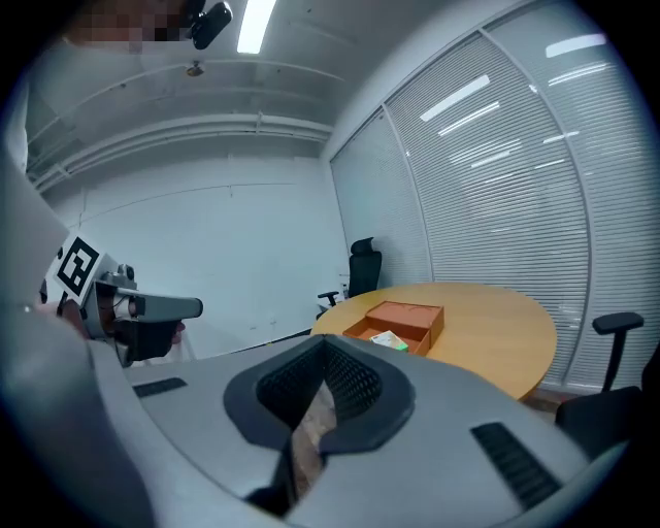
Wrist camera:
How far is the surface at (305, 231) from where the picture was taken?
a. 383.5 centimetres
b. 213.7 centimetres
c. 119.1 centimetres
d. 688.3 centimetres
b
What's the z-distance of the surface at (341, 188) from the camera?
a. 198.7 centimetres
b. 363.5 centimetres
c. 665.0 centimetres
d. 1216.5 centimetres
a
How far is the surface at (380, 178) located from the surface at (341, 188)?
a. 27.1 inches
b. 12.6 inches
a
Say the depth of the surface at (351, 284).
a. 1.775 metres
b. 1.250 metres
a
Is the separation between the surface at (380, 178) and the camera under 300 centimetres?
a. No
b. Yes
b
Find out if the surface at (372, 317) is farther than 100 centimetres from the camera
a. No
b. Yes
a
